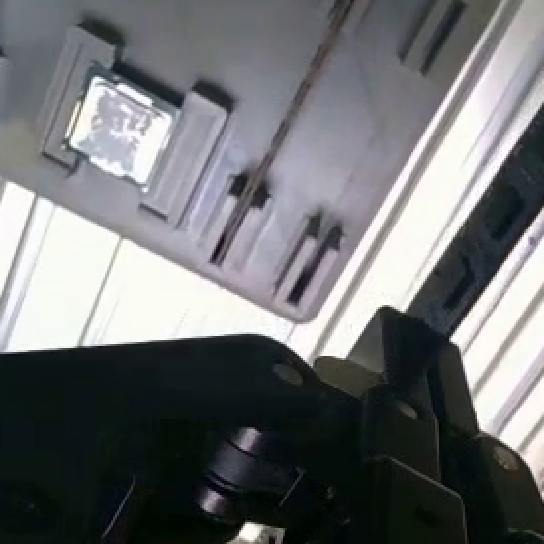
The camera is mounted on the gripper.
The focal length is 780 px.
**What would you say the width of the square silver processor chip at <119, 129> is?**
36 millimeters

